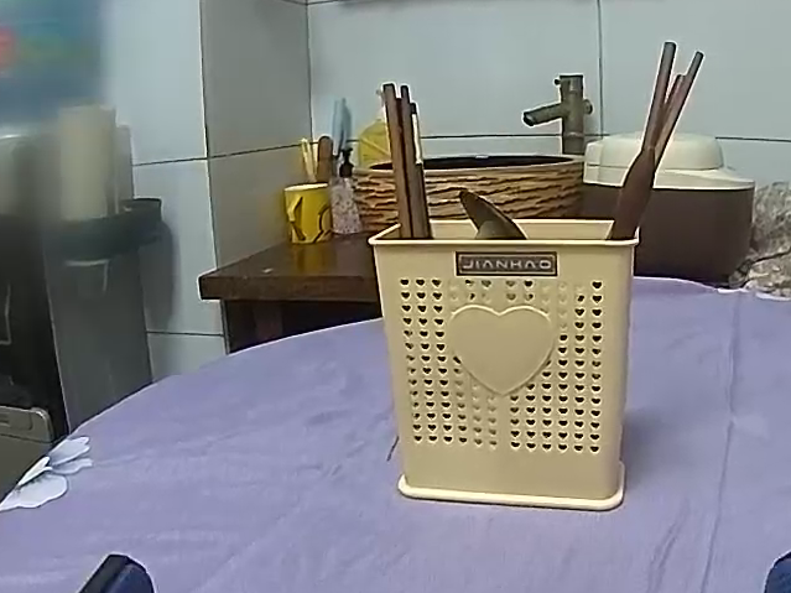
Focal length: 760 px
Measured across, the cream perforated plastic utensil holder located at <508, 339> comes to 132 mm.
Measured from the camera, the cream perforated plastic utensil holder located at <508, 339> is 405 mm away.
